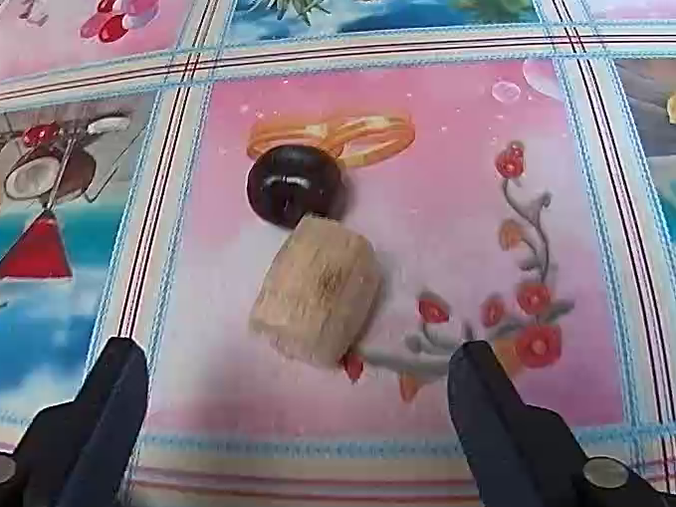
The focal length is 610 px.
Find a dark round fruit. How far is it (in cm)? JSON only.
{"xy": [295, 182], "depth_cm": 16.6}
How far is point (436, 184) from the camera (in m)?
0.178
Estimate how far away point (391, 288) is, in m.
0.161
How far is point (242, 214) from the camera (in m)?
0.186
